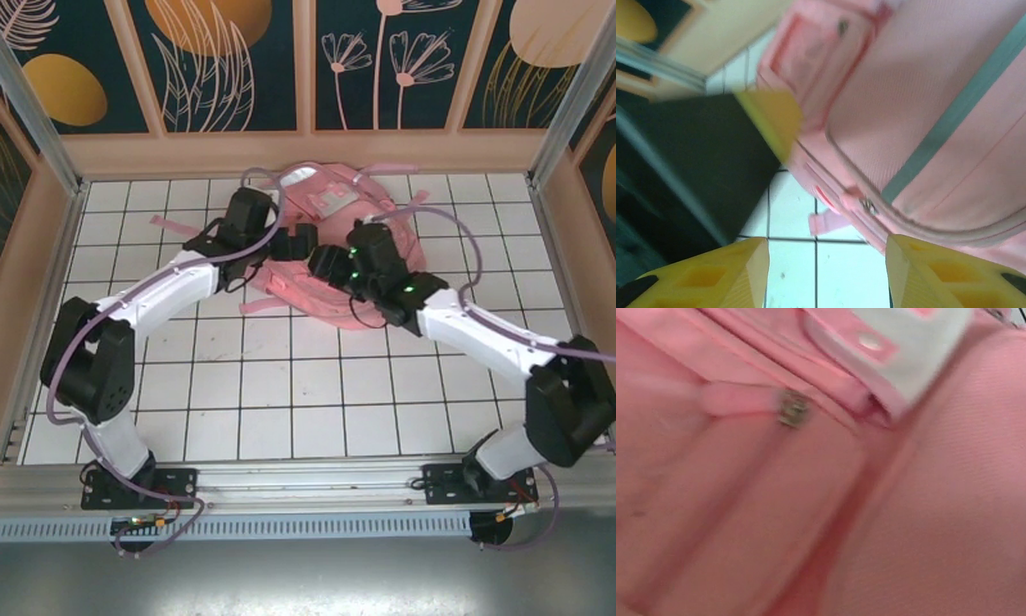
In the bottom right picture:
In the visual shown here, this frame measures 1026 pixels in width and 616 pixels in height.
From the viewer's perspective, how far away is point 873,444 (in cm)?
19.2

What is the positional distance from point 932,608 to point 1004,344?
152 millimetres

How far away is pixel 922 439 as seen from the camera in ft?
0.64

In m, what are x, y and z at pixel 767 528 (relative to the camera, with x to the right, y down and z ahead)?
(-0.019, 0.024, 0.167)

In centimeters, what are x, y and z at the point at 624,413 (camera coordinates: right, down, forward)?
(-7.5, -1.8, 18.5)

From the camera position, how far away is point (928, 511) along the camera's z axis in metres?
0.18

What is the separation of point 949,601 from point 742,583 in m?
0.07

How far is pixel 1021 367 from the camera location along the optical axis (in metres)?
0.23

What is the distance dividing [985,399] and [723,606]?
15.0cm

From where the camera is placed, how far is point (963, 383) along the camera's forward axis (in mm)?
218

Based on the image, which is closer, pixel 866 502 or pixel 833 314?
pixel 866 502

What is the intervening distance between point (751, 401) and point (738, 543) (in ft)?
0.19

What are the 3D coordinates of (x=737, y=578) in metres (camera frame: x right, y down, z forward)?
(-0.029, 0.040, 0.158)

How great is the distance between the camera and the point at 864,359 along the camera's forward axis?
0.689ft

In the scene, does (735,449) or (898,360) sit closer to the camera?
(735,449)

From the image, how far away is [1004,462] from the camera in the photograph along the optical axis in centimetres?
20.1

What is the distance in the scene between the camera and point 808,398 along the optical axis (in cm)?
19.2

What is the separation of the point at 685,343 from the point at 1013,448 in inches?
5.94

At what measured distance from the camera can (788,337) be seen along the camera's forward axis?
8.13 inches

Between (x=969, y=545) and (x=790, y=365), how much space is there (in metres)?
0.11

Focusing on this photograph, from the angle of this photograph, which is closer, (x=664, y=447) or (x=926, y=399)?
(x=664, y=447)
